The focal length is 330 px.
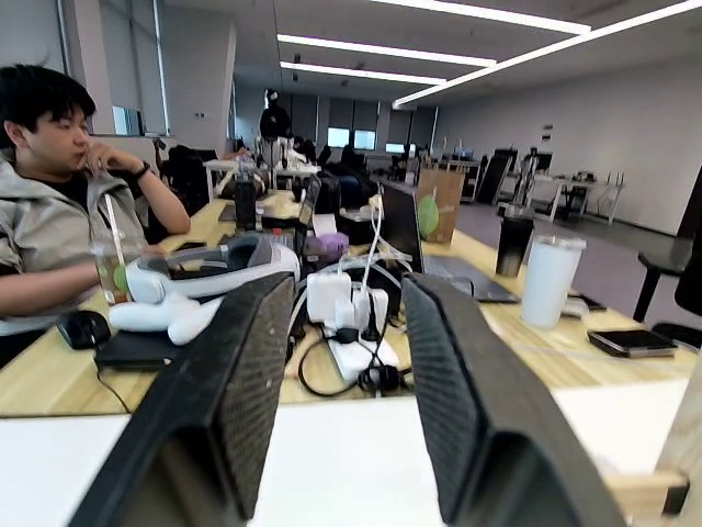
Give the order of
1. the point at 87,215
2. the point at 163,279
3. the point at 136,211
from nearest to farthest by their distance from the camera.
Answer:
the point at 163,279 < the point at 87,215 < the point at 136,211

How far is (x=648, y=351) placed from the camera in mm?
604

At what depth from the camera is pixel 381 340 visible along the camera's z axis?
0.518 metres

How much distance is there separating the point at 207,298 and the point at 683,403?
1.859ft

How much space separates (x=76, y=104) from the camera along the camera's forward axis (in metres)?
0.826

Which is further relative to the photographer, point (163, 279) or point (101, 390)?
point (163, 279)

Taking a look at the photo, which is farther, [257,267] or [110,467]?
[257,267]

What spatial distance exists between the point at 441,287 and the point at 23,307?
0.941m

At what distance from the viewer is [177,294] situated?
52.7cm

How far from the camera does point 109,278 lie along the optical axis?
0.596 metres

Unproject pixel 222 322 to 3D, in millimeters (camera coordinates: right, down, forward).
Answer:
(-26, 10, 69)

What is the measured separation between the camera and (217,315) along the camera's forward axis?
0.071m

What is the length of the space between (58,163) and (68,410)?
73.9cm

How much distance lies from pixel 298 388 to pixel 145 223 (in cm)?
87.7

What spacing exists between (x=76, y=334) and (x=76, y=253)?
432 mm

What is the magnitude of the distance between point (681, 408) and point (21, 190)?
1.149 m

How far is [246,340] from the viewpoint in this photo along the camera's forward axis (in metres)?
0.064

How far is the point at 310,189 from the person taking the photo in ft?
3.343

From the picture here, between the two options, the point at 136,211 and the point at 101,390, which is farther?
the point at 136,211

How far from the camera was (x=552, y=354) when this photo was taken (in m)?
0.597

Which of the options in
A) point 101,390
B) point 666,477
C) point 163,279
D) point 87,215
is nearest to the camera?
point 666,477

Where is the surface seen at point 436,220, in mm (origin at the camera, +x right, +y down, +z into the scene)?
(334, -200, 1273)

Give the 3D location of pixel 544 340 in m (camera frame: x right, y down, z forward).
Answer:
(0.375, 0.132, 0.637)
